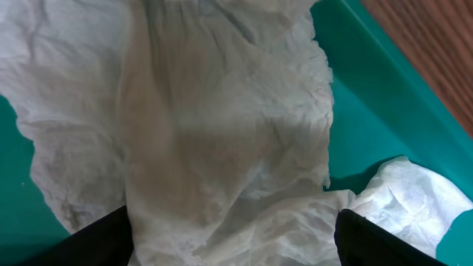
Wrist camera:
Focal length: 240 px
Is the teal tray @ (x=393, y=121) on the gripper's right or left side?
Right
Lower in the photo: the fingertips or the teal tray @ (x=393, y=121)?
The fingertips
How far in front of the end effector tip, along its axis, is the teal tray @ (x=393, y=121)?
~1.7 centimetres
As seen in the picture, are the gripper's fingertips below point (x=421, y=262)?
No
